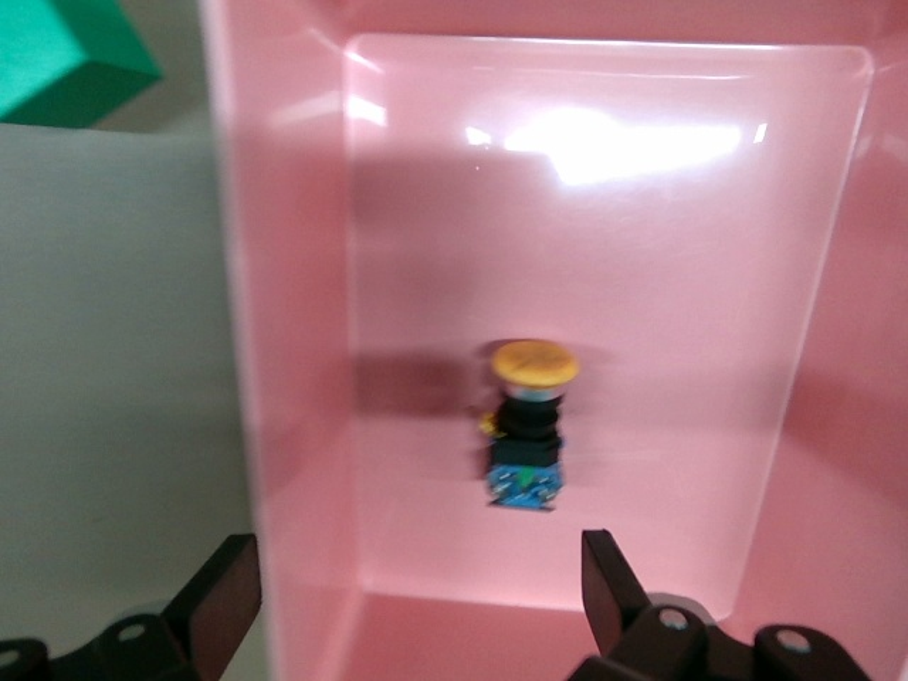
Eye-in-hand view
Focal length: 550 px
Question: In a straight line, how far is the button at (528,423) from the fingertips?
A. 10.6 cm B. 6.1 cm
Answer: A.

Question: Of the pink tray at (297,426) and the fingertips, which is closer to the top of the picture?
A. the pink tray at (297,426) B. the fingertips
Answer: A.

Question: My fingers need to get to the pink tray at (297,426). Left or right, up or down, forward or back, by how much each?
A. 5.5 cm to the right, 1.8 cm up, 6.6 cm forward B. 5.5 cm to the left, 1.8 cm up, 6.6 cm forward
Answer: B.

